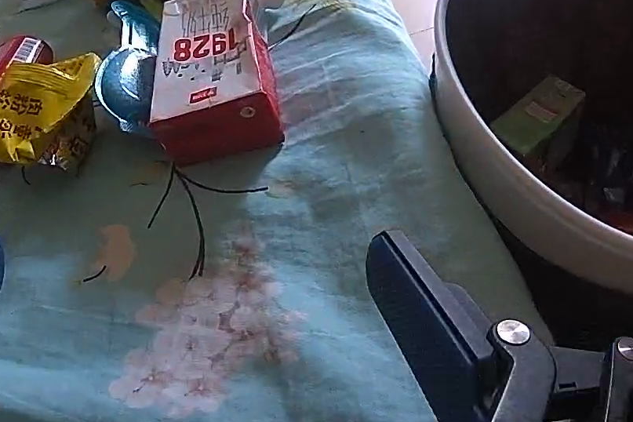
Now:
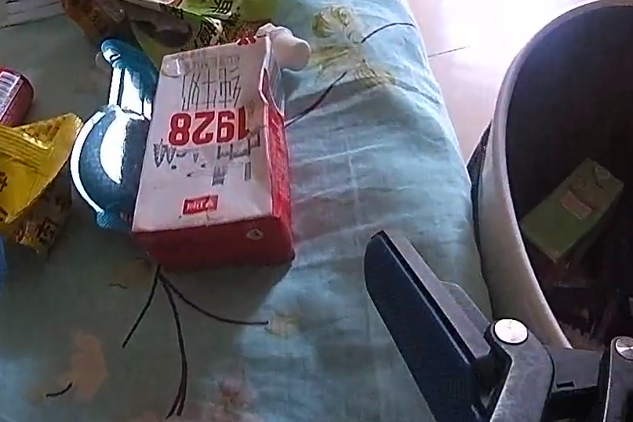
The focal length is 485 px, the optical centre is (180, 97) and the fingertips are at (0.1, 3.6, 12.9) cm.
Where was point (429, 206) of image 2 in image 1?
[388, 86]
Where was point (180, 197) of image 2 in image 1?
[186, 93]
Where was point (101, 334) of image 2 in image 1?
[128, 222]
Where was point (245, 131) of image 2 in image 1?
[234, 43]
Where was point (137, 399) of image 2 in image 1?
[162, 270]
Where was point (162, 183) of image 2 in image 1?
[171, 87]
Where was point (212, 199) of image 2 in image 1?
[212, 89]
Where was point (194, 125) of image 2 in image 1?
[193, 45]
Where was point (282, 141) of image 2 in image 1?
[266, 56]
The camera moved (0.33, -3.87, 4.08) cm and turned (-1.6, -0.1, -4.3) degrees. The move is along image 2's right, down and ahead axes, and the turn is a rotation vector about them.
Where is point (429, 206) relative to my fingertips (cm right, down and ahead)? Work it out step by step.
Same point in image 1: (388, 86)
Lens distortion: too large to triangulate
Depth: about 14.1 cm
Right of the camera: about 8.2 cm
Down from the camera: about 3.6 cm
Offset = (right, down, depth) - fingertips = (8.2, 3.6, 14.1) - (0.1, 3.6, 12.9) = (8.1, 0.0, 1.2) cm
Between the fingers? no
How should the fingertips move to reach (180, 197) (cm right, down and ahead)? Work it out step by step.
Same point in image 1: (186, 93)
Lens distortion: small
Corrected for the turn = (186, 93) rotated by (1.6, 0.1, 4.3) degrees = (188, 80)
Shift in y = 80 - 197 = -117 px
Pixels from centre = 80 - 97 = -17 px
Depth = (focal length * move down - pixels from centre * move ahead) / shift = (485 * (-3.87) - (-17) * 4.08) / (-117) = (-1876.95 - (-69.36)) / (-117) = -1807.59 / (-117) = 15.4 cm
Right of the camera = (x - centre x) * depth / focal length = (180 - 180) * 15.4 / 485 = 0.0 cm
Down from the camera = (y - centre y) * depth / focal length = (197 - 97) * 15.4 / 485 = 3.2 cm
Offset = (right, down, depth) - fingertips = (0.0, 3.2, 15.4) - (0.1, 3.6, 12.9) = (-0.1, -0.4, 2.5) cm
Between the fingers? no
